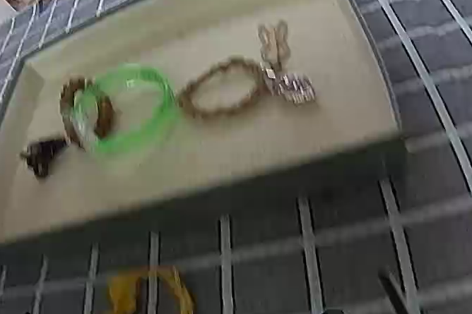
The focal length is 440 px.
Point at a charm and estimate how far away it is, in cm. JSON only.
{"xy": [38, 154], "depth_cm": 31.6}
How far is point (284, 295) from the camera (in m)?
0.194
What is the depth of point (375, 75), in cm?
20.0
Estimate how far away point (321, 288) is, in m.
0.187
